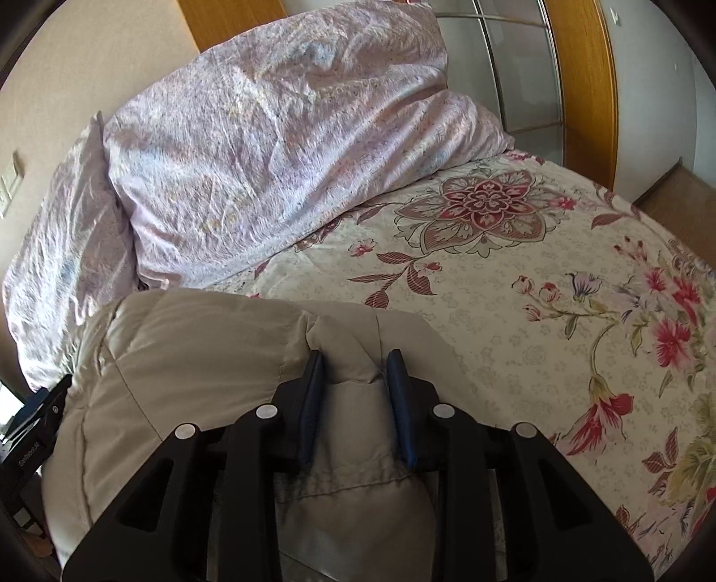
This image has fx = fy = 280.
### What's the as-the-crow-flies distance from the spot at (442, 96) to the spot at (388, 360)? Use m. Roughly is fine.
0.36

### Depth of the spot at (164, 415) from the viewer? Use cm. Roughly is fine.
8

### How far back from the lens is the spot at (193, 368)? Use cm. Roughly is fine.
9

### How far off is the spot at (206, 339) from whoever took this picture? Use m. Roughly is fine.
0.10

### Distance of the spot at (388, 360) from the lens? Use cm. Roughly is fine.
11

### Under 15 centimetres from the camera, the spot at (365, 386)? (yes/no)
Yes

